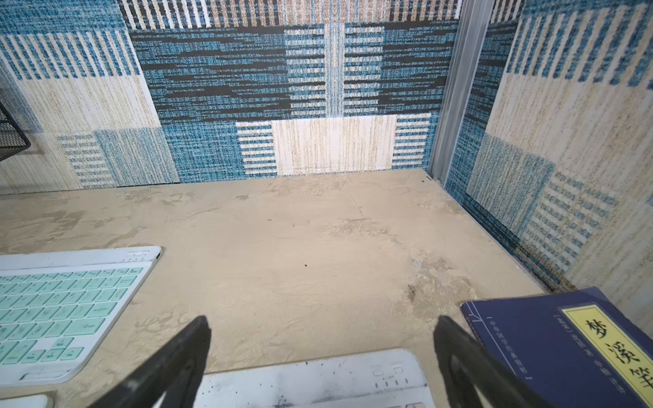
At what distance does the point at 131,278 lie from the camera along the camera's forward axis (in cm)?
27.3

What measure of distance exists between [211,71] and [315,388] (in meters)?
0.462

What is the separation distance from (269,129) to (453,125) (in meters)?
0.360

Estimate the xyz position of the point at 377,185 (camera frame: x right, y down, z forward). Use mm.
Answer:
(107, -31, 445)

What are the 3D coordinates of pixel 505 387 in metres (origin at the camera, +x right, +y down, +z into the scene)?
(0.049, 0.046, 0.062)

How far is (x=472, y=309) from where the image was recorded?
23.0 centimetres

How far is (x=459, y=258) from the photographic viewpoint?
0.958 ft

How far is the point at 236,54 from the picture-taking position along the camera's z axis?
0.397 m

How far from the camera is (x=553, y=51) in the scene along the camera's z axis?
10.72 inches

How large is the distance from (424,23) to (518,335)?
439 millimetres

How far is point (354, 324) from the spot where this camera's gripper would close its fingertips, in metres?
0.151

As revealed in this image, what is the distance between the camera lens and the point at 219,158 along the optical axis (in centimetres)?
48.1

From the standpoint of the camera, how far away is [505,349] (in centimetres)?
19.9

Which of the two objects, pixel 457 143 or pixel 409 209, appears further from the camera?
pixel 457 143

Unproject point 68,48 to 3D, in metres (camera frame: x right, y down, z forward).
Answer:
(-0.420, -0.237, 0.377)

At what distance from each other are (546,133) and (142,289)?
52.0 cm

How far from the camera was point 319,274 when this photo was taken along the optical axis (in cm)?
27.9

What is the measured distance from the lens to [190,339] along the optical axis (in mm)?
82

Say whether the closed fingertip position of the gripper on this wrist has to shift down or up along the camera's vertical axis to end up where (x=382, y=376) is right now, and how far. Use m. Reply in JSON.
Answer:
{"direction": "down", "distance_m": 0.085}

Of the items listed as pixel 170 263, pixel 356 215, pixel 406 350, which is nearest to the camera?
pixel 406 350

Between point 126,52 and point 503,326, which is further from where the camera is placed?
point 126,52

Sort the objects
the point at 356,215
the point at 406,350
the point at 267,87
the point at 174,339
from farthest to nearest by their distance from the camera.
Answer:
the point at 267,87
the point at 356,215
the point at 406,350
the point at 174,339

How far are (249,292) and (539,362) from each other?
274 mm

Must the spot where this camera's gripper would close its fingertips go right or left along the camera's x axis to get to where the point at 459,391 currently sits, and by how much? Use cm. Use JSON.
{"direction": "right", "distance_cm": 4.8}

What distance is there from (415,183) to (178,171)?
0.489 meters

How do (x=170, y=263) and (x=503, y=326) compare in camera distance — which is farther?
(x=170, y=263)

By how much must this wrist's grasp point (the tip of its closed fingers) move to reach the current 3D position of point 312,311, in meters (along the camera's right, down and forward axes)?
(-0.012, 0.056, 0.146)
